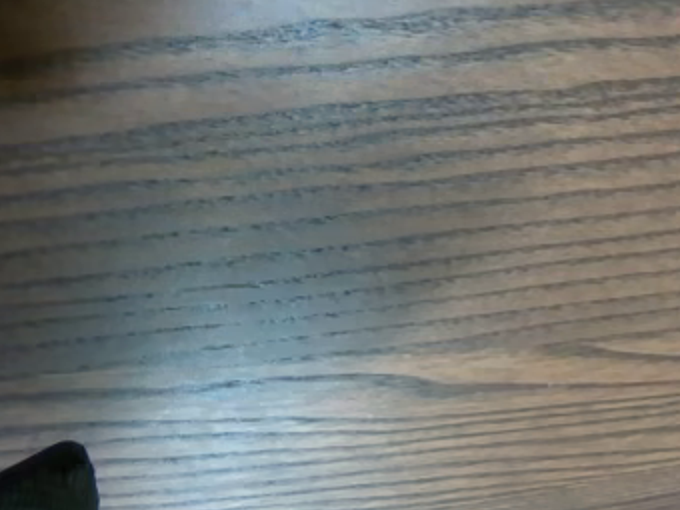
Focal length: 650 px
For the point at [327, 211] versus the point at [397, 439], the deeper object is the point at [397, 439].
Of the point at [449, 197] and the point at [123, 85], the one nearer the lens is the point at [123, 85].
Measured from the camera, the point at [345, 91] is 0.15 m away.
